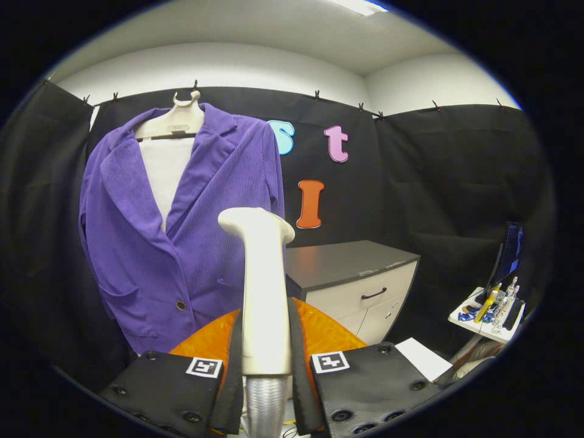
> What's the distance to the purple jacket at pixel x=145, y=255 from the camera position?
28.0 centimetres.
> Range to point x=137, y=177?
27.6 centimetres.
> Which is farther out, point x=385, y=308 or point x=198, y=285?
Point x=385, y=308.
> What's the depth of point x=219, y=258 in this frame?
33.6 centimetres.
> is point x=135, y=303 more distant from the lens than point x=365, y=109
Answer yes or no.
No.
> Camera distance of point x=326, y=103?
118.1 centimetres.
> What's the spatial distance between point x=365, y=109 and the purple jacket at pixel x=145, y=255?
187.9 centimetres.
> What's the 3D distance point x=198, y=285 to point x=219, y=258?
7.1 centimetres.
